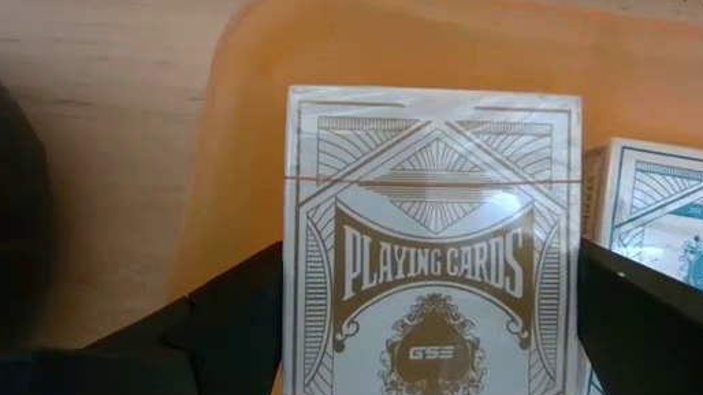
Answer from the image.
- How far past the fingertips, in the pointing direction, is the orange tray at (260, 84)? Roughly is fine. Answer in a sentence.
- The gripper's remaining advance to be level with the orange tray at (260, 84) is 5 centimetres.
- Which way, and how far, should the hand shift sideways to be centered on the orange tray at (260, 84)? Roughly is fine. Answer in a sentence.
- The side offset from the fingertips to the orange tray at (260, 84) works out to 5 centimetres left.
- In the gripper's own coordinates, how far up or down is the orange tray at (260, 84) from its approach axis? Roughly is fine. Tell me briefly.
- Shift 4 centimetres up.
